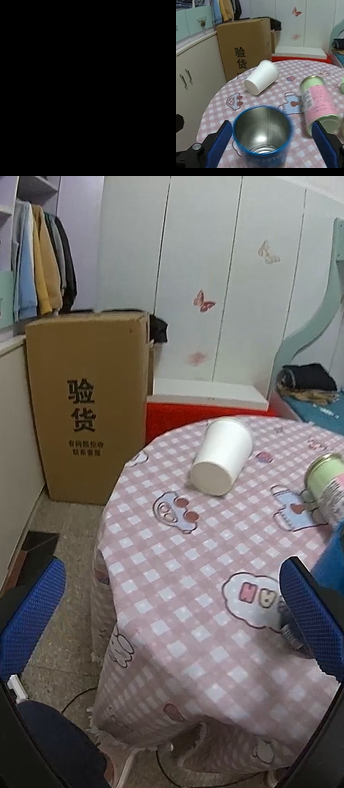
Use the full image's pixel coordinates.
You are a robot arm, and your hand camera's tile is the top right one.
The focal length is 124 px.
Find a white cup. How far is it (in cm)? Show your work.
Pixel: (262, 79)
Edge pixels: (249, 92), (274, 64)
Apparent span = √((274 - 249)² + (92 - 64)²) = 38 px
Real span ≈ 10.7 cm
Distance from the camera = focal length × real span / apparent span = 124 × 10.7 / 38 = 34.9 cm
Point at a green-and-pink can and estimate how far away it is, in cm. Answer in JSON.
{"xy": [319, 103], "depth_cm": 21.5}
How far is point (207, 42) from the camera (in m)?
0.902
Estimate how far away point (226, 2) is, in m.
0.995
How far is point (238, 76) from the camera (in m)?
0.436
